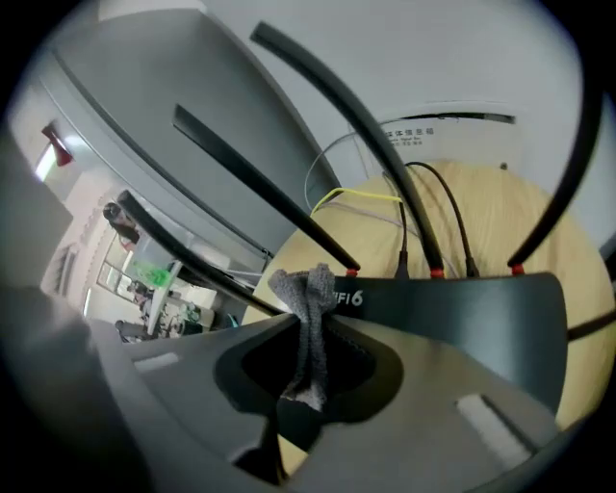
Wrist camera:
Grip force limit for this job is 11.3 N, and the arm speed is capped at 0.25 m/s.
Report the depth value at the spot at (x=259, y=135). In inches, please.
12.9 inches.
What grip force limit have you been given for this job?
11.3 N
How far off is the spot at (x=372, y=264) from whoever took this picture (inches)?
6.9 inches.
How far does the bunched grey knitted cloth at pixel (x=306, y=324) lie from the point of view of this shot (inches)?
3.5 inches.
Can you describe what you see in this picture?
Through a fisheye view, your gripper holds a piece of grey fabric near a dark Wi-Fi router with upright antennas and cables on a wooden surface, with a cluttered room off to the left.
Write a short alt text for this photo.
Wrist-camera view of a gripper holding a grey cloth in front of a black router with several antennas.
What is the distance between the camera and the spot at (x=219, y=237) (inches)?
10.0 inches.
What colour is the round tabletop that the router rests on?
Light wood, pale yellow-tan
